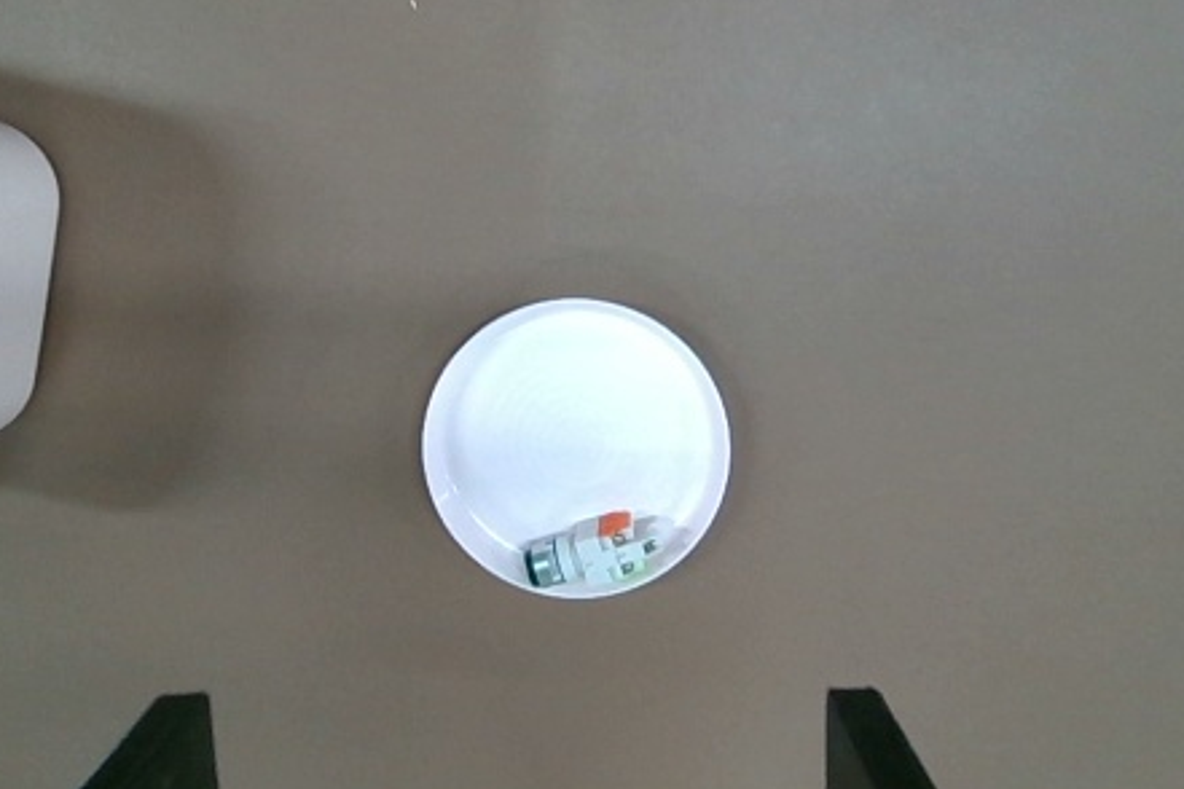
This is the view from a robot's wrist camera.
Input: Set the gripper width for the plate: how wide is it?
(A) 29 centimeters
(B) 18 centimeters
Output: (B)
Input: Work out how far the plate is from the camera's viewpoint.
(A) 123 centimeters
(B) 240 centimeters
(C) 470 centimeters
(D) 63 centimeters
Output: (D)
